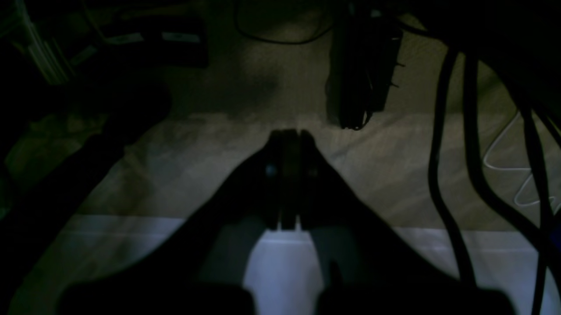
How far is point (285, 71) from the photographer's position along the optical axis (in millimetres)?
409
